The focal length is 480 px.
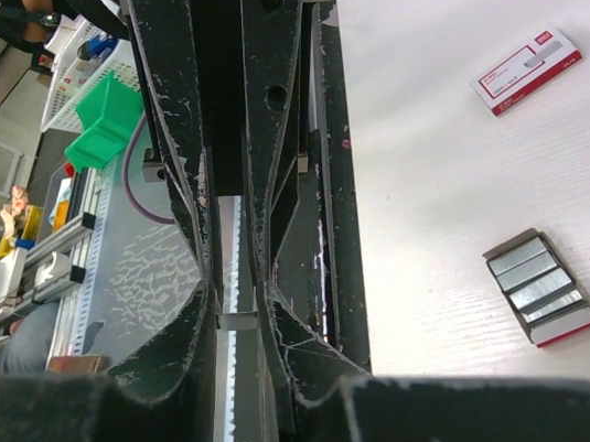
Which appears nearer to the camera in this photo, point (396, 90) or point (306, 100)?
point (306, 100)

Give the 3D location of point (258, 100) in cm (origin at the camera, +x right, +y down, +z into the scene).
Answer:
(-1.4, -4.3, 17.3)

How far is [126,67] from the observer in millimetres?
857

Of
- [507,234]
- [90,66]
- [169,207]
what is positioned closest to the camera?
[507,234]

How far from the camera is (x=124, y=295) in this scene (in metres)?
0.681

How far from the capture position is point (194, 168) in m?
0.170

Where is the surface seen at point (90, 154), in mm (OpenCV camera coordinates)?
(-393, -128, 882)

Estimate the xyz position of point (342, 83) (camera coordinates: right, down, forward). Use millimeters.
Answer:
(51, -154, 547)

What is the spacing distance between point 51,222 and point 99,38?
6.957 feet

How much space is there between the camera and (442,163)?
0.422 meters

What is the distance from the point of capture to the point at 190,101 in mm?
170

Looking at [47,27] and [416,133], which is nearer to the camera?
[416,133]

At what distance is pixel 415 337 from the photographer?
1.244 feet

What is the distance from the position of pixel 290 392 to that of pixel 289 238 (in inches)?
17.42

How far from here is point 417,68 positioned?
481 mm

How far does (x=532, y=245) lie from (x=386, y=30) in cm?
29.8

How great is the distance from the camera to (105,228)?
0.805 metres

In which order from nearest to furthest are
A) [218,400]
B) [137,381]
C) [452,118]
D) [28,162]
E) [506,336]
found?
[137,381]
[506,336]
[452,118]
[218,400]
[28,162]

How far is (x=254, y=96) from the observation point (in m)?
0.172

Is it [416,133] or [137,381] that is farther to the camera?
[416,133]

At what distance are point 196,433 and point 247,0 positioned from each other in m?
0.145

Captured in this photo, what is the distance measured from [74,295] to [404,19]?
66.3 cm

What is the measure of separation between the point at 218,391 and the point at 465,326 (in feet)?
0.847
